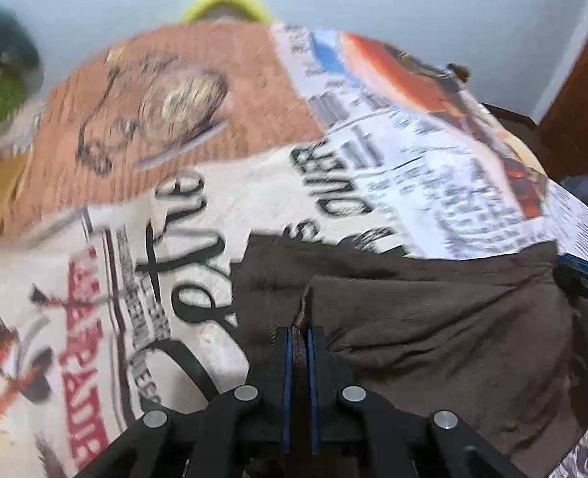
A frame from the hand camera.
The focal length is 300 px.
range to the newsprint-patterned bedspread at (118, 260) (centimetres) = 23.0
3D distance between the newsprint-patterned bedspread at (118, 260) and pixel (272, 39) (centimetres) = 41.8
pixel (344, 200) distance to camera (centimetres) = 21.5
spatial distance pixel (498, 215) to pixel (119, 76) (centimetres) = 51.0
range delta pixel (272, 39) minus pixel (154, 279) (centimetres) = 21.5
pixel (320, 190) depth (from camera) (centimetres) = 22.5
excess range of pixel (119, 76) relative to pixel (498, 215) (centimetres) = 12.4
